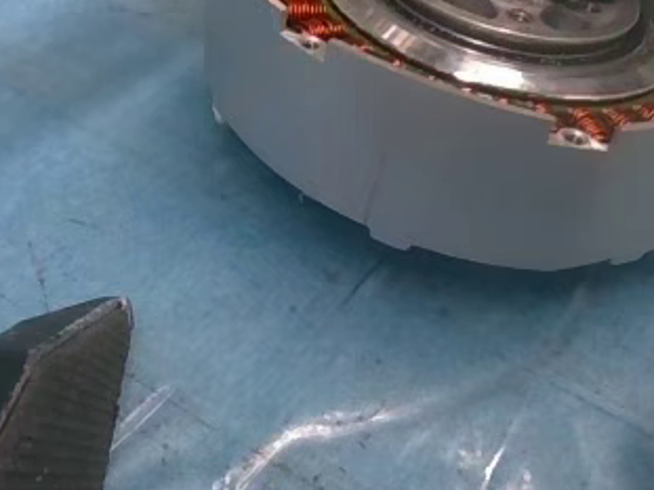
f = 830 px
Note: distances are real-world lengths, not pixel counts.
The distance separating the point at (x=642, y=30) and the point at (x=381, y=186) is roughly 2.0 in.
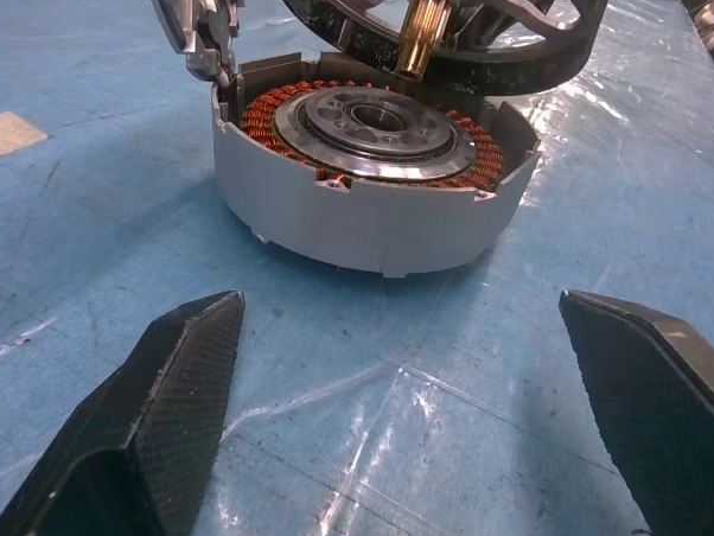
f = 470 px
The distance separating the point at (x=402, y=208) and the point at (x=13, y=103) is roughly 6.1 in.
